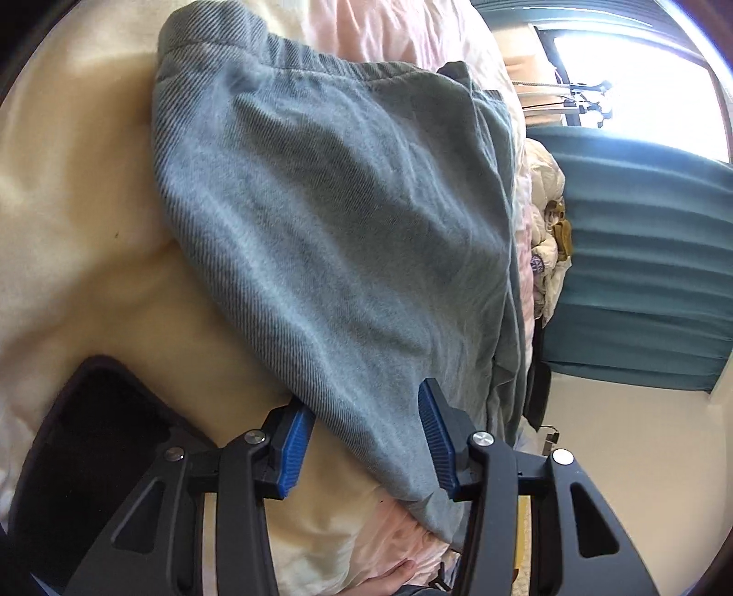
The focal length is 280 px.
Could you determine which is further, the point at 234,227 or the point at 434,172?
the point at 434,172

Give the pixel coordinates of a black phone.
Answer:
[96,440]

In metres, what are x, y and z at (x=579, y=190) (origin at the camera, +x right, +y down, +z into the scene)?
(1.153, -0.660, 1.077)

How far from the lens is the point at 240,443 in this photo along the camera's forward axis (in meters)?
0.07

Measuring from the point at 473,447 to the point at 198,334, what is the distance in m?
0.09

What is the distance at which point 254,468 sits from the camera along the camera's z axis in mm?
65

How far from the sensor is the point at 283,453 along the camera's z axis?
0.233 feet

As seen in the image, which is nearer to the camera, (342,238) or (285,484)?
(285,484)

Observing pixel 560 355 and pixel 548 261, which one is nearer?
pixel 548 261

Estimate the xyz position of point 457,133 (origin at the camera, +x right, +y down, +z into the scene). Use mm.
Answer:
(58, -114, 145)

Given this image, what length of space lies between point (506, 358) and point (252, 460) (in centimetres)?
35.0

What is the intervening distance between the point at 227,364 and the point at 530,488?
103 mm

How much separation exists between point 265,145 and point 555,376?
236.6 centimetres

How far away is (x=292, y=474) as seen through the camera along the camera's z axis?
2.87 inches

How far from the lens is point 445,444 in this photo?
0.08 metres

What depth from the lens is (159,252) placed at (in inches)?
2.58

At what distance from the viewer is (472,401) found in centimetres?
33.0

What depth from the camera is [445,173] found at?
151 mm
